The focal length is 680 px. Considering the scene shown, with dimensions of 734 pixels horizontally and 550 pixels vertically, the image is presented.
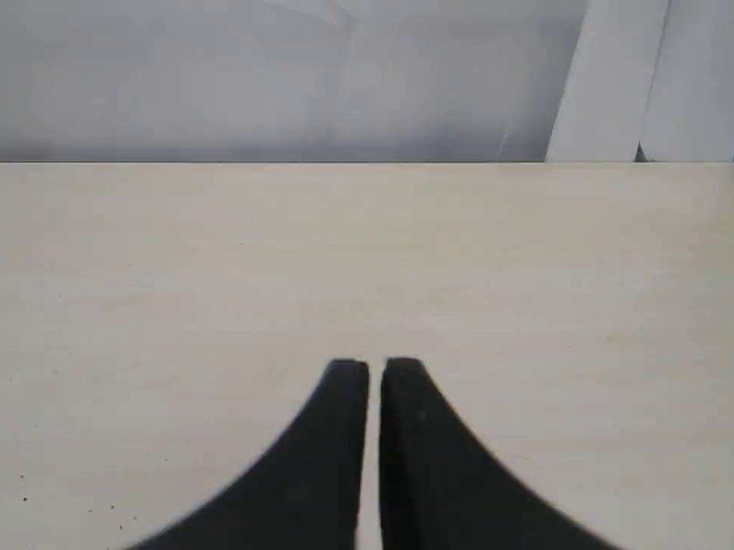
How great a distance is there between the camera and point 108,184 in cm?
62.3

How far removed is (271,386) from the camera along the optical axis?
0.40 meters

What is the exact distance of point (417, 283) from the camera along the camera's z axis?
1.651ft

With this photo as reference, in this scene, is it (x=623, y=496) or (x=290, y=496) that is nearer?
(x=290, y=496)

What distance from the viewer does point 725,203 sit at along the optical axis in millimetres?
655

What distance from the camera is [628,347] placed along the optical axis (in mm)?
448

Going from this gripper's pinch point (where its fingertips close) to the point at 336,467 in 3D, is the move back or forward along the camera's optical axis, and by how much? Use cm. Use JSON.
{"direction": "back", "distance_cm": 4.1}

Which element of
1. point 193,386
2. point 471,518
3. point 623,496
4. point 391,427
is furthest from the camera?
point 193,386

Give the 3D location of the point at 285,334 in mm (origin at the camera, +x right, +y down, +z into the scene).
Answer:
(-53, 39, 443)

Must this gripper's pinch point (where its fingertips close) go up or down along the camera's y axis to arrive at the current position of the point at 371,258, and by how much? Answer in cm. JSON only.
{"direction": "up", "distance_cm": 3.6}

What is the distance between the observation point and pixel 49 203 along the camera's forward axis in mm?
584

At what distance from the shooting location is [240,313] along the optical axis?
0.46m

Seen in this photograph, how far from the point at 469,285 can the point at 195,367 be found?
207mm

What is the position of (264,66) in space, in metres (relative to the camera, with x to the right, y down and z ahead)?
(-0.098, -0.201, 0.655)

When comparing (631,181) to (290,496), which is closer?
(290,496)

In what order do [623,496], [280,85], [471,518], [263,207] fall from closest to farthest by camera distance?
[471,518], [623,496], [263,207], [280,85]

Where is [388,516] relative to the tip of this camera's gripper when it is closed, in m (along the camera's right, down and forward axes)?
(0.002, 0.013, -0.018)

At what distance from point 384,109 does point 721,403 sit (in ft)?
1.37

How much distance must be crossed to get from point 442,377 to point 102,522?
19.9cm

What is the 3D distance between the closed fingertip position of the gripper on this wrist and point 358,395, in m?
0.02

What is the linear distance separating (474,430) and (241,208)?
1.014ft

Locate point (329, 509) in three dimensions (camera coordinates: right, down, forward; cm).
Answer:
(-0.4, 2.4, 7.0)

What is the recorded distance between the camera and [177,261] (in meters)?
0.51

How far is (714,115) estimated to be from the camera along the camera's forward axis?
27.97 inches

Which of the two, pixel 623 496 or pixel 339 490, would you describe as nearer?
pixel 339 490

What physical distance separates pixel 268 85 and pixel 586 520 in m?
0.49

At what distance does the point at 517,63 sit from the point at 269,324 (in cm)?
39.1
